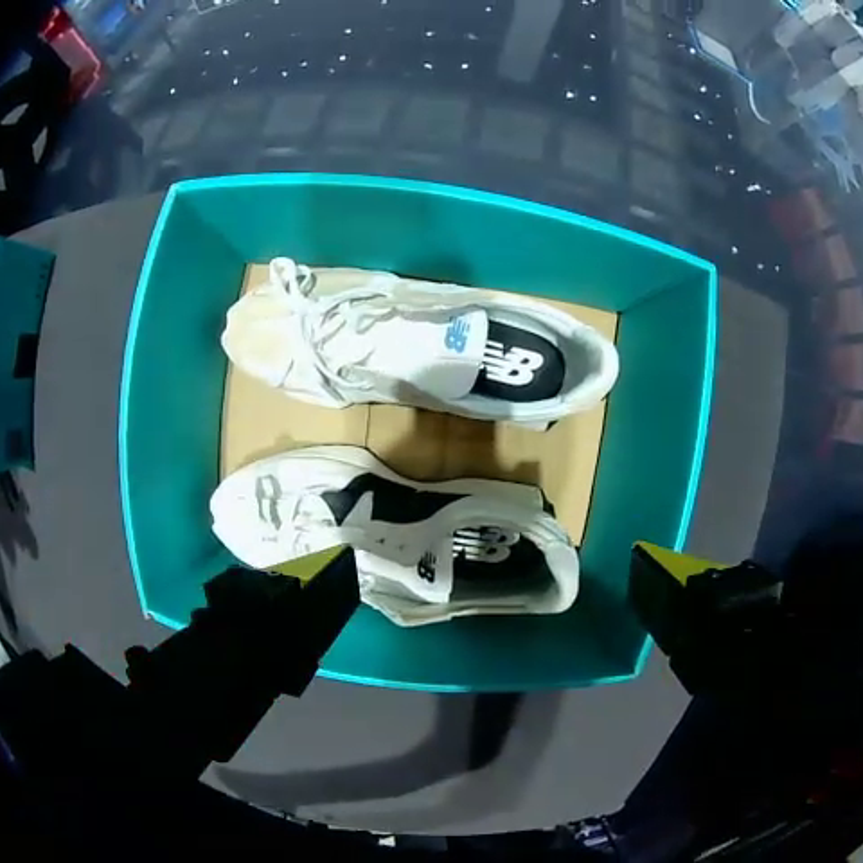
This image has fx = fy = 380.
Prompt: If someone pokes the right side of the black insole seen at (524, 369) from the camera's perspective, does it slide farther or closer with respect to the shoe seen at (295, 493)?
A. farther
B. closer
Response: B.

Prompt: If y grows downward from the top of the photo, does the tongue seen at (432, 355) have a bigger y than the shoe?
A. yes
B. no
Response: B.

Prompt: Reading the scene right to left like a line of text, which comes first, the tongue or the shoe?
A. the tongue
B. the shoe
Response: A.

